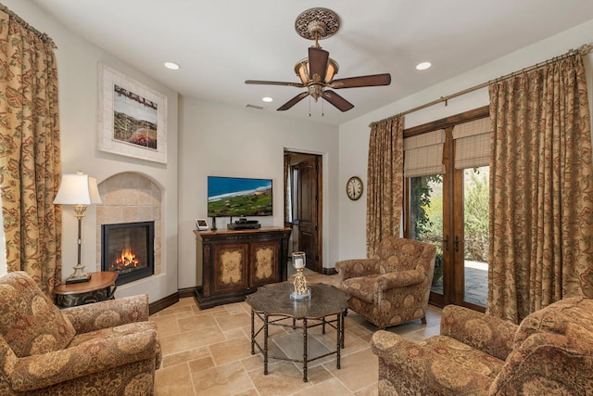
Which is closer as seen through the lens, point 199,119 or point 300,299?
point 300,299

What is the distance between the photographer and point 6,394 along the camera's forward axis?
1260mm

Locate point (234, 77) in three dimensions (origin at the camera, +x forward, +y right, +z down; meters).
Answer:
(3.52, -0.80, -1.57)

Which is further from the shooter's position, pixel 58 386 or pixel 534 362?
pixel 58 386

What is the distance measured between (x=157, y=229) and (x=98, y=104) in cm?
172

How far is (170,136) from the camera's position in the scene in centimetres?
387

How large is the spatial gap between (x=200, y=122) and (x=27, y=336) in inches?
135

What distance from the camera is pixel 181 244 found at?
13.5ft

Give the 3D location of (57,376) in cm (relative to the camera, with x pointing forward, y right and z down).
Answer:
(132, -117, 87)

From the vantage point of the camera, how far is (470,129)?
3373 millimetres

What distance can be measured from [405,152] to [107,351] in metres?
4.19

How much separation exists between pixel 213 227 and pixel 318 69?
9.70ft

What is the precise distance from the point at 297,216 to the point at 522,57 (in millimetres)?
4806

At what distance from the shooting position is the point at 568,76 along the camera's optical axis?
2488 mm

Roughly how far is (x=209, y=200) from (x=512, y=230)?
3945 mm

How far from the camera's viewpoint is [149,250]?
370 centimetres

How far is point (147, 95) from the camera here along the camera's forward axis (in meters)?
3.49

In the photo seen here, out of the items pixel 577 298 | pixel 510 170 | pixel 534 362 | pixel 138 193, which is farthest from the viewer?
pixel 138 193

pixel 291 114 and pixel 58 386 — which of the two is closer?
pixel 58 386

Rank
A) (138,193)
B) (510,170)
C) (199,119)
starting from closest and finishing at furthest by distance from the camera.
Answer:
(510,170) < (138,193) < (199,119)

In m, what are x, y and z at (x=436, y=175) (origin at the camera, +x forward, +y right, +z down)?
(3.85, 2.00, -0.32)

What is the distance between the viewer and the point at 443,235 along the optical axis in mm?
3721

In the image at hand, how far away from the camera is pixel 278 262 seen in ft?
14.1
